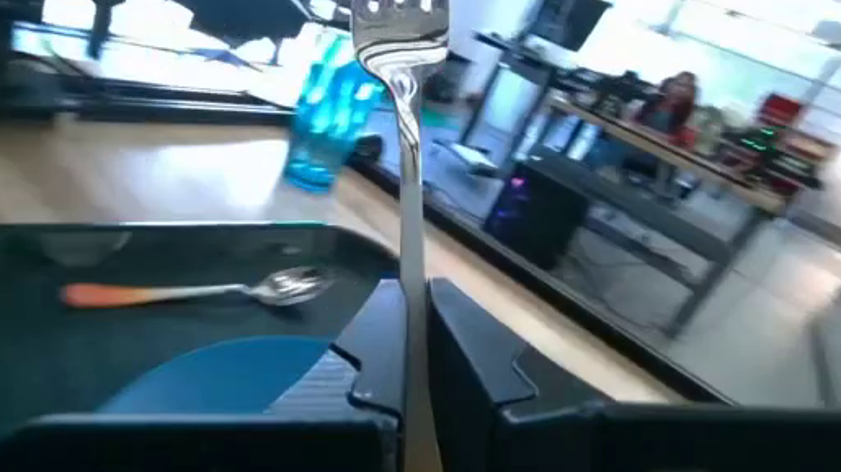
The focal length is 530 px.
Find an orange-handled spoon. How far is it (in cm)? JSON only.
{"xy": [193, 293], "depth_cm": 34.6}
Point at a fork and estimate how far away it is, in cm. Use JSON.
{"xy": [400, 15], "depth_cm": 14.3}
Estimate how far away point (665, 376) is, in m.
0.49
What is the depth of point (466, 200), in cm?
367.7
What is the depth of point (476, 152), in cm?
447.4
